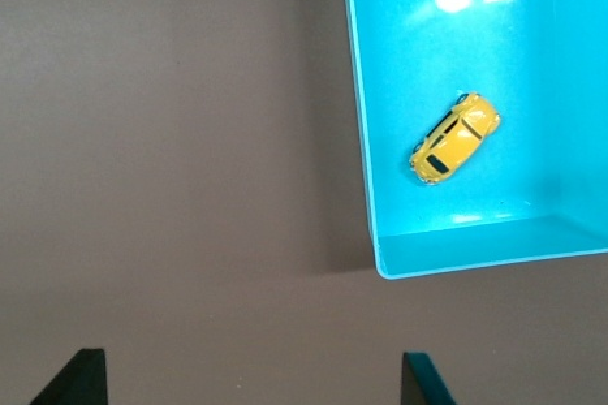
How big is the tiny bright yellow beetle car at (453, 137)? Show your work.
True size ≈ 10.7 cm
Edge pixels: (418, 176), (488, 101)
Size in pixels = √((488 − 418)² + (176 − 101)²) = 103 px
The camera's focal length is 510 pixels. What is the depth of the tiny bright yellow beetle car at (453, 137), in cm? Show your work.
Depth = focal length × true size / size in pixels = 510 × 10.7 / 103 = 53.0 cm
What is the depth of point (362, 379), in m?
0.609
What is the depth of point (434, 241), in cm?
54.5
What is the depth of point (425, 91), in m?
0.548
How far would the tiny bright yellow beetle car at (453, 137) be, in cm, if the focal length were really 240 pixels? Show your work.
Depth = focal length × true size / size in pixels = 240 × 10.7 / 103 = 24.9 cm
